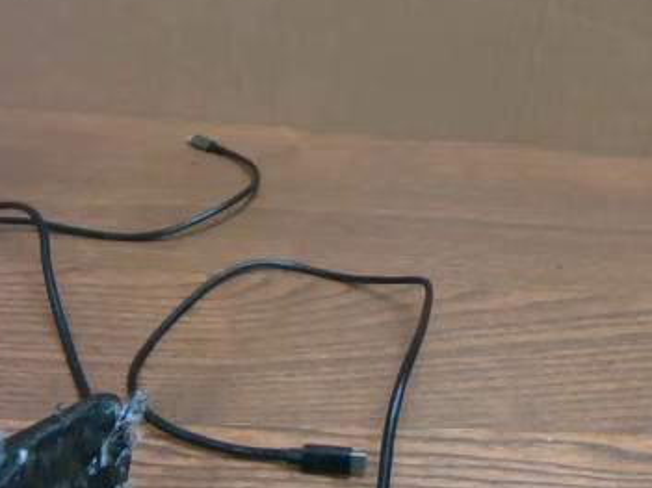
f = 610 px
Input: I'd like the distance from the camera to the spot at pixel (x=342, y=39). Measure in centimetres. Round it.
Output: about 57 cm
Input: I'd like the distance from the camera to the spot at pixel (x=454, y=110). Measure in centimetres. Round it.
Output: about 60 cm
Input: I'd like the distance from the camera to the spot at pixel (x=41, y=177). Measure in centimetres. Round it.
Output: about 52 cm
